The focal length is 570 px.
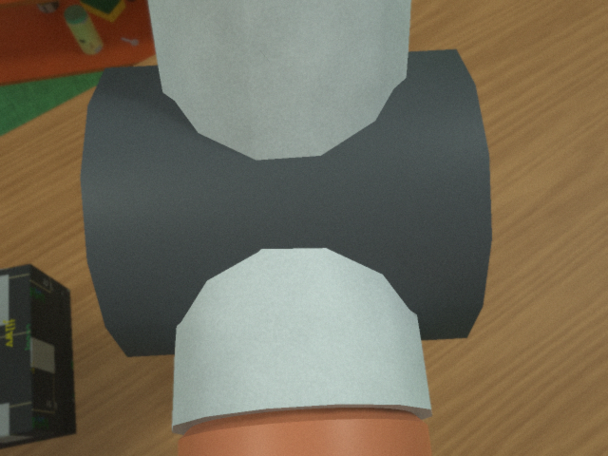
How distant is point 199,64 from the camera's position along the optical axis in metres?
0.138

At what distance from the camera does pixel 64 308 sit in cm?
46.1

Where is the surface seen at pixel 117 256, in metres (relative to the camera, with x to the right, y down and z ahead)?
(-0.047, 0.007, 0.144)

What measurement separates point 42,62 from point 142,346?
5.712ft

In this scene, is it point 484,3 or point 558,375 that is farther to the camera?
point 484,3

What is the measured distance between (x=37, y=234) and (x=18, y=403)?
17.2cm

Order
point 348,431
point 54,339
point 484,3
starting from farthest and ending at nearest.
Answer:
point 484,3, point 54,339, point 348,431

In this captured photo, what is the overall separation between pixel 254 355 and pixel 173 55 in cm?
7.7

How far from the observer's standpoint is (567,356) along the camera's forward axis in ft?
1.494

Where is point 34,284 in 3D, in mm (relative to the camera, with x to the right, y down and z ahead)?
(-195, 41, 414)

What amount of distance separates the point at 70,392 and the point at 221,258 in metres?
0.358

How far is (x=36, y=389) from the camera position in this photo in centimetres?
38.7

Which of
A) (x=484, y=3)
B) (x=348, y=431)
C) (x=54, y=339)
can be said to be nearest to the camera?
(x=348, y=431)

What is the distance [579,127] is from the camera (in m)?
0.531

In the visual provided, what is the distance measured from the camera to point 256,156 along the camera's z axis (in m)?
0.144

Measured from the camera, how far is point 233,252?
0.474 feet

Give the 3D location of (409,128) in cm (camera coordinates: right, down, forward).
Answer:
(2.7, -2.5, 14.7)

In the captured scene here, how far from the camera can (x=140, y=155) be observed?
145mm

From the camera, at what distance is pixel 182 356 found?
0.150m

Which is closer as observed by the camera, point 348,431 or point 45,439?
point 348,431

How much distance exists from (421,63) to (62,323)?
0.386m

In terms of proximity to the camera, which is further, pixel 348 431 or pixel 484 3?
pixel 484 3

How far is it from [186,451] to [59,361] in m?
0.334
